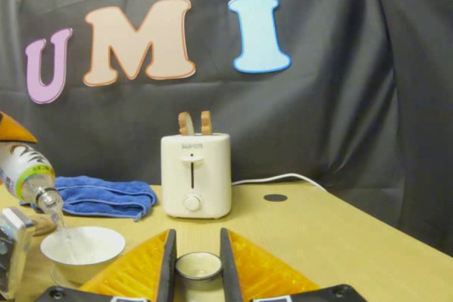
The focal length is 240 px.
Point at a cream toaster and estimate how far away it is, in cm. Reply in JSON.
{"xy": [195, 173], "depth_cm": 45.0}
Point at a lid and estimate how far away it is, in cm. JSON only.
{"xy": [198, 266], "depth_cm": 11.8}
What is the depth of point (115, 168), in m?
0.836
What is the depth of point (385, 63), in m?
0.658
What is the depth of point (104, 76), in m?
0.804
